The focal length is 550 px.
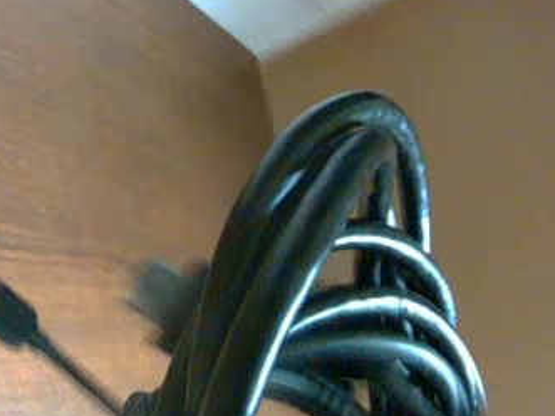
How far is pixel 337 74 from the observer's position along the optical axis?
0.95 metres

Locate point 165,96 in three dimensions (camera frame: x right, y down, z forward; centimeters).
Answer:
(-13.9, -13.7, 66.4)

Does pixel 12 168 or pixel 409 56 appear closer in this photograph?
pixel 12 168

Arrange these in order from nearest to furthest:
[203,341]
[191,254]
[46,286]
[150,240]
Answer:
[203,341] < [46,286] < [150,240] < [191,254]

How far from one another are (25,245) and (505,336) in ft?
2.12

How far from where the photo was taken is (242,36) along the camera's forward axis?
36.48 inches

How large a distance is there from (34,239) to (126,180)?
5.89 inches

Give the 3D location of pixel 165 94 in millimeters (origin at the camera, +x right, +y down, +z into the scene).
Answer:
(-140, -140, 666)

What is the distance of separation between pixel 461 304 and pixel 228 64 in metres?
0.50

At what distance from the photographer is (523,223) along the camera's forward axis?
0.80m

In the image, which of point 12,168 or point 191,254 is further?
point 191,254

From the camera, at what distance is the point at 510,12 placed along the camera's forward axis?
856 mm

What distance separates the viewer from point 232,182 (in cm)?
76.1

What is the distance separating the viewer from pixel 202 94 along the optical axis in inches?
29.90

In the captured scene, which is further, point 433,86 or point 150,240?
point 433,86

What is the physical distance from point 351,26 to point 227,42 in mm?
213

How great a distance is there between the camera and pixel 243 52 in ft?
3.12

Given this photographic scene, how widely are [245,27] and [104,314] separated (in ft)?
1.98

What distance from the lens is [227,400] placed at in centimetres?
7.0

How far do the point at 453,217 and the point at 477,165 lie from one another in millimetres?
81

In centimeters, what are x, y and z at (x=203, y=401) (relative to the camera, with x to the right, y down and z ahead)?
(-1.0, 2.6, 7.2)

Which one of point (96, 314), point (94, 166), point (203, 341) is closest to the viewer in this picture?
point (203, 341)

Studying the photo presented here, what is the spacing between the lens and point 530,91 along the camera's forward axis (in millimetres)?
828
